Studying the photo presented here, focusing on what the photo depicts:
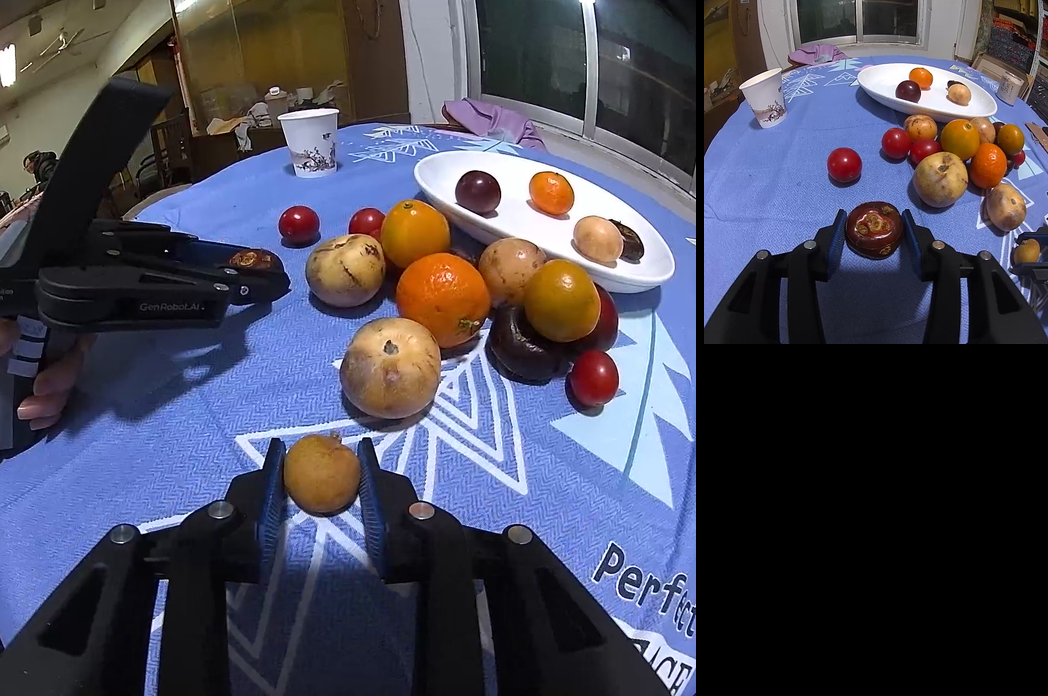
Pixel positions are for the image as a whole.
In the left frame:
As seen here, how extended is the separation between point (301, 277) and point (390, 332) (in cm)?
10.3

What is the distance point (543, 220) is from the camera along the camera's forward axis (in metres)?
0.253

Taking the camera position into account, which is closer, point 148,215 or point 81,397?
point 81,397

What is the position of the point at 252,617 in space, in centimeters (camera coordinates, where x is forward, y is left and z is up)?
(7.9, 3.0, -8.9)

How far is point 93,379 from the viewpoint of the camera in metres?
0.163

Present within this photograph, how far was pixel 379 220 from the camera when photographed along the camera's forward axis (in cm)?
21.7

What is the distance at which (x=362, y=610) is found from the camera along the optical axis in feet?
0.271

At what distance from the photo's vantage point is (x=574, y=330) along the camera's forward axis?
0.121m

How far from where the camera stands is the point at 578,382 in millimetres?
130

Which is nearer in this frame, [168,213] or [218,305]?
[218,305]

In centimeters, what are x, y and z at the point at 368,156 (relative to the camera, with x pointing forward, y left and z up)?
(42.4, -3.5, 28.0)

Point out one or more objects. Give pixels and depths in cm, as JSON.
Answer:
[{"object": "small brown fruit", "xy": [322, 474], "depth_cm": 10.2}, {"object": "white plate", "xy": [433, 172], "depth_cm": 28.3}]

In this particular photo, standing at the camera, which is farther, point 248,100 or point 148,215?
point 248,100

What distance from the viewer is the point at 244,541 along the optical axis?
0.063 metres

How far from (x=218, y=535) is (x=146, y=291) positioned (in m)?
0.092

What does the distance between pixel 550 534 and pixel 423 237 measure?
0.146 meters

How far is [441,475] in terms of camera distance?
0.395ft

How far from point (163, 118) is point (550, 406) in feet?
14.585
